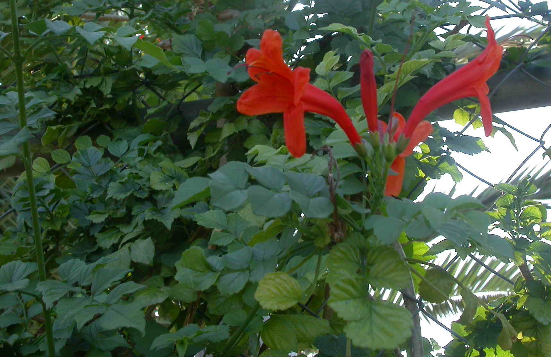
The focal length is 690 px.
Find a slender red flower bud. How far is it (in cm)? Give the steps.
Position in the image: (368, 89)
Edges: (365, 49), (373, 131)
Size in pixels = sqrt((373 - 365)^2 + (131 - 49)^2) = 82 px
Physical size: about 2.8 cm
Depth = focal length * physical size / size in pixels = 690 * 2.8 / 82 = 23.6 cm
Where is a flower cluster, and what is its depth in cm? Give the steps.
Position in the image: (318, 101)
Edges: (241, 96), (488, 103)
Size in pixels = sqrt((488 - 241)^2 + (103 - 96)^2) = 247 px
Physical size: about 8.5 cm
Depth = focal length * physical size / size in pixels = 690 * 8.5 / 247 = 23.7 cm
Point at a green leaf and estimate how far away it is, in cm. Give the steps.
Position in the image: (369, 316)
Edges: (331, 286), (403, 341)
Size in pixels = sqrt((403 - 331)^2 + (341 - 286)^2) = 91 px
Physical size: about 2.7 cm
Depth = focal length * physical size / size in pixels = 690 * 2.7 / 91 = 20.5 cm
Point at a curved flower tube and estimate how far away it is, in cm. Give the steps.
Position in the image: (429, 103)
Edges: (381, 136), (502, 53)
Size in pixels = sqrt((502 - 381)^2 + (136 - 53)^2) = 147 px
Physical size: about 5.2 cm
Depth = focal length * physical size / size in pixels = 690 * 5.2 / 147 = 24.4 cm
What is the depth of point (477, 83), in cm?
24.5
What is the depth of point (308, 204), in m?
0.209
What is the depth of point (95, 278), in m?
0.272
